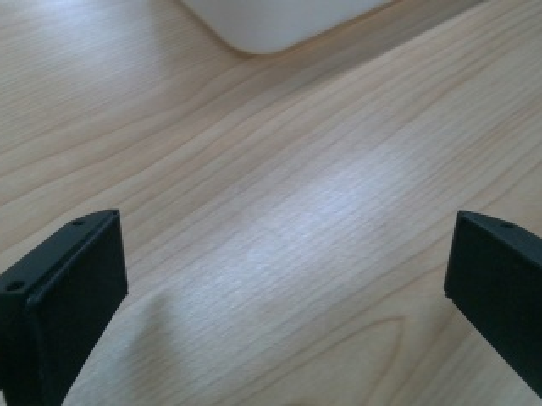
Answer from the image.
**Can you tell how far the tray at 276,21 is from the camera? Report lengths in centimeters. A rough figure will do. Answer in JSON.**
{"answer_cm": 16}

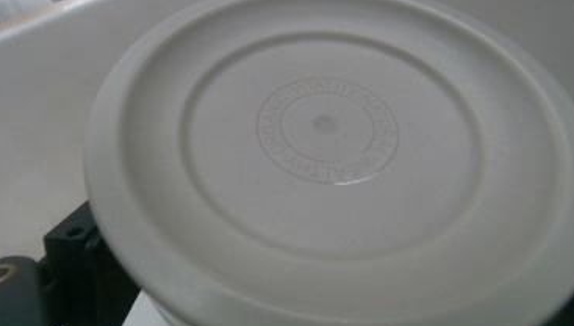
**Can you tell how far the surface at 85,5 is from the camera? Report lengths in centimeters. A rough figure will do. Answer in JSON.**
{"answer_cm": 10}

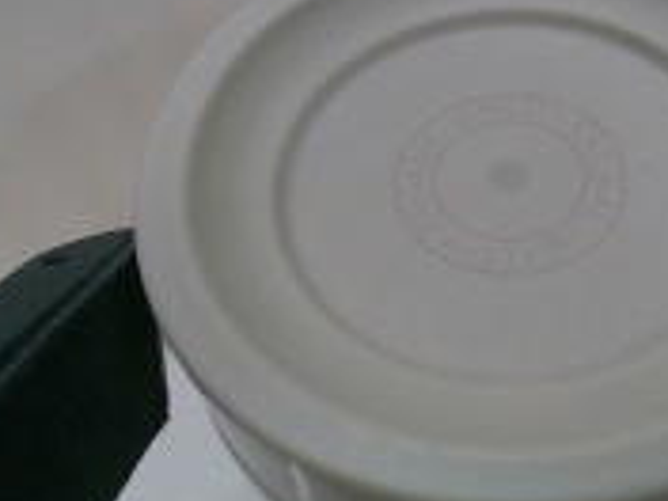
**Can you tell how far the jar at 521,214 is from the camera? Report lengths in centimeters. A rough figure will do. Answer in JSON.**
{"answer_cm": 9}

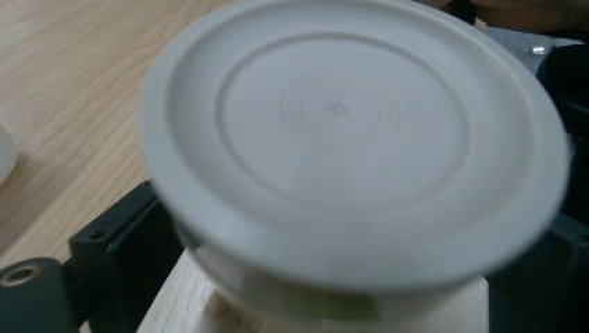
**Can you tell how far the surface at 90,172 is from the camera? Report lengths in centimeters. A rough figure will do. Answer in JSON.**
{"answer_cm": 15}

